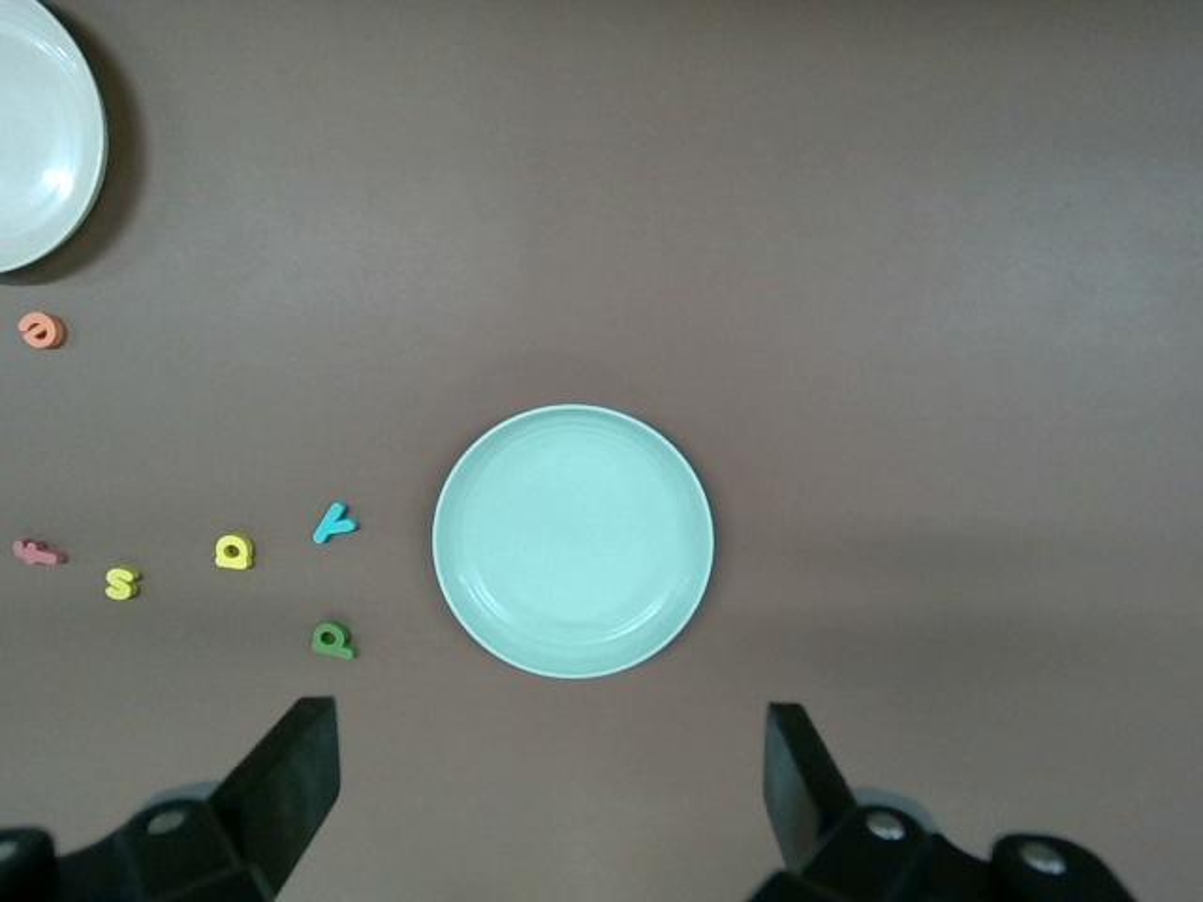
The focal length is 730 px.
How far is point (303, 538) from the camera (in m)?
0.55
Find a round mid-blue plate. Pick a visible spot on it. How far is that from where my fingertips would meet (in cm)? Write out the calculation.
Where the fingertips would meet: pixel (558, 718), depth ≈ 16.4 cm
Round mid-blue plate: pixel (574, 527), depth ≈ 53.2 cm
Forward = object depth - fingertip depth = 53.2 - 16.4 = 36.8 cm
Right of the fingertips ≈ -1.3 cm
Down from the fingertips ≈ -0.6 cm
Total distance = √(forward² + right² + down²) = √(36.8² + (-1.3)² + (-0.6)²) = 36.8 cm
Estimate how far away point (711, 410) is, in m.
0.52
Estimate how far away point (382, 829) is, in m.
0.57
